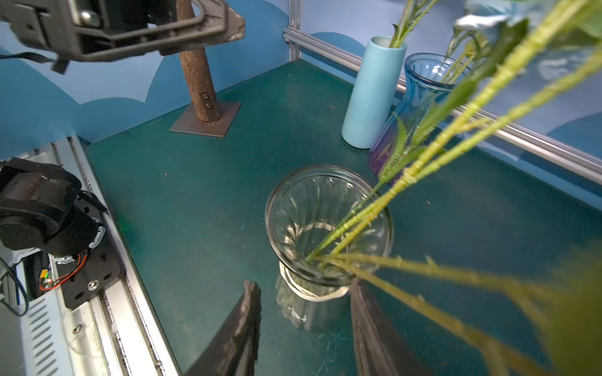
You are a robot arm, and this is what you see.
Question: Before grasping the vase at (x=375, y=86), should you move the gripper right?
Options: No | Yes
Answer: Yes

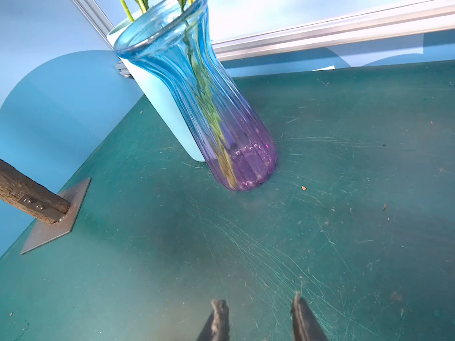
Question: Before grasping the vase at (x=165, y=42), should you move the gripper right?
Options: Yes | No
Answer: No

